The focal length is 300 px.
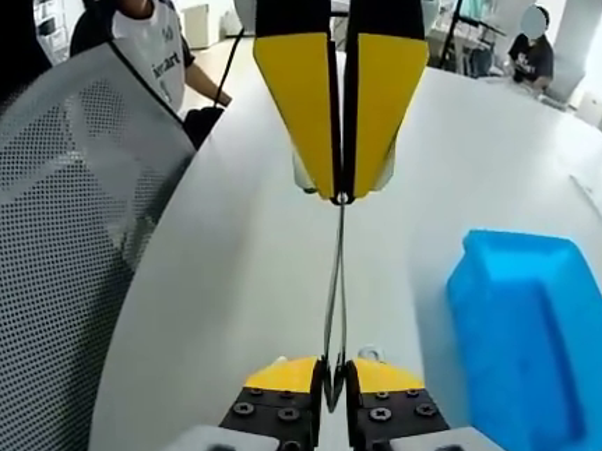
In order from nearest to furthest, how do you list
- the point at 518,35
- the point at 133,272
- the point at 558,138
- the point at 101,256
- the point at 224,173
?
the point at 101,256 < the point at 133,272 < the point at 224,173 < the point at 558,138 < the point at 518,35

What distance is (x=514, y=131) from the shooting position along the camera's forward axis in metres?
0.424

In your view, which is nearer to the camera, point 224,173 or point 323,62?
point 323,62

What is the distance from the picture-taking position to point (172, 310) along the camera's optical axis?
0.607 feet

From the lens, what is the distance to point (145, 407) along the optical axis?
13.7 cm

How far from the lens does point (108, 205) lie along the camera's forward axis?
21.6cm

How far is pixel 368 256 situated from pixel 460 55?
231.4cm

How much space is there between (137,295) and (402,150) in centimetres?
31.7

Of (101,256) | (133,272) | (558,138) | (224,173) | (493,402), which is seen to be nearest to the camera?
(493,402)

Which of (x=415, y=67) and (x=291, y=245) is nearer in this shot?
(x=415, y=67)

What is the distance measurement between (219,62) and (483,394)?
3.537m

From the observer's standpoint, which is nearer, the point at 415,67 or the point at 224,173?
the point at 415,67

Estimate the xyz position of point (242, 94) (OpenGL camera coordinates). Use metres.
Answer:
(-0.099, 0.210, -0.439)

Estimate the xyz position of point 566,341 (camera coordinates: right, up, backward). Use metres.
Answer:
(0.208, -0.095, -0.151)

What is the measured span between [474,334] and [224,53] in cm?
392.5

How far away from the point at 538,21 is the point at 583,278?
7.178ft

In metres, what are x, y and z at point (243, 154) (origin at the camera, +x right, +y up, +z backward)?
(-0.064, 0.078, -0.315)

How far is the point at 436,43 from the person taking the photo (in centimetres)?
187.8

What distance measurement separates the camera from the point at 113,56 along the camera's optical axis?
19.8cm

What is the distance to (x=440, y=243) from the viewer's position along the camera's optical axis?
0.233m

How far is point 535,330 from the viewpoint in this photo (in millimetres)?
167

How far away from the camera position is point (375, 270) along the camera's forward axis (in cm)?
21.4

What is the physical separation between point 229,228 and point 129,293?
0.322 feet
